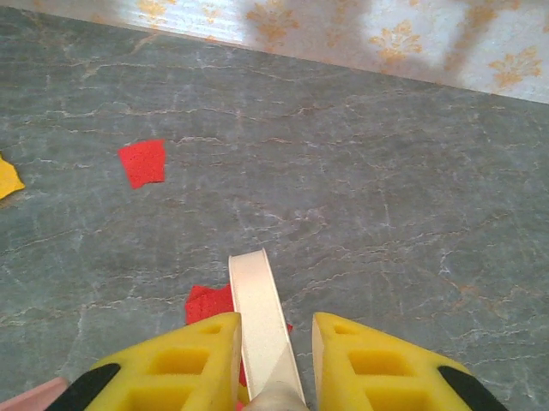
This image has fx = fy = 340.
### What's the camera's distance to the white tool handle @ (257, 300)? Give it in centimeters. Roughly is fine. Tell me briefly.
Approximately 16 cm.

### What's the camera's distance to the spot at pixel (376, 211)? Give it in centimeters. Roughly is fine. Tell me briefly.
Approximately 31 cm.

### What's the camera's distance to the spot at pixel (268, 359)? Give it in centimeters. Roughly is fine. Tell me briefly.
Approximately 15 cm.

